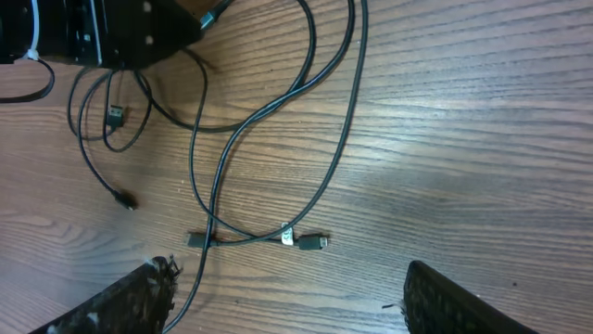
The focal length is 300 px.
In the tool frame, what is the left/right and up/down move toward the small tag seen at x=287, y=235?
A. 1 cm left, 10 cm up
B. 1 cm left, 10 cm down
B

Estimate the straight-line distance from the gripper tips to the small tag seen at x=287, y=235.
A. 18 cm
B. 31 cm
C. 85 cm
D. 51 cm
A

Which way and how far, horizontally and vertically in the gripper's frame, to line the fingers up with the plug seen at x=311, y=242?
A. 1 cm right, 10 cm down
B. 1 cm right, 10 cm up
A

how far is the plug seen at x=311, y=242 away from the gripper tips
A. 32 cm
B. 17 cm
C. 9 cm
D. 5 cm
B

